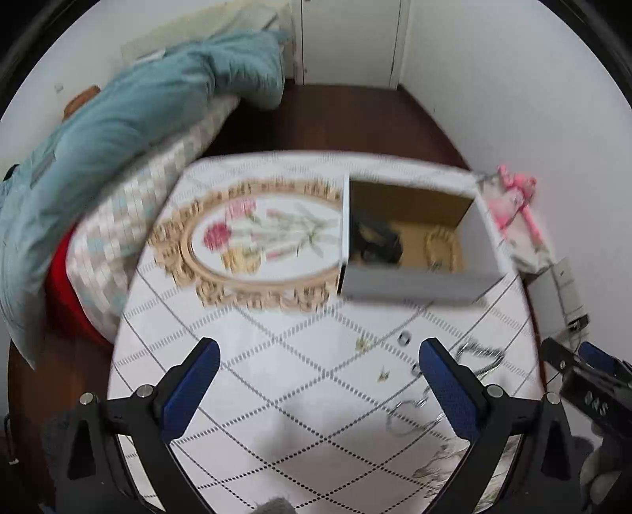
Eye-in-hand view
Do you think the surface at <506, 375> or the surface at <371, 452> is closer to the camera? surface at <371, 452>
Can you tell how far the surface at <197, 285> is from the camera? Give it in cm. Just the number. 27.2
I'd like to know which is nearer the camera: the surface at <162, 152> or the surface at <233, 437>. surface at <233, 437>
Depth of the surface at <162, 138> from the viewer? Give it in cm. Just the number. 41.2
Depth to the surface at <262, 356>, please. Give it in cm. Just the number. 23.4
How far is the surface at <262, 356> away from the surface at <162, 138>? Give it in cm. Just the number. 51.9
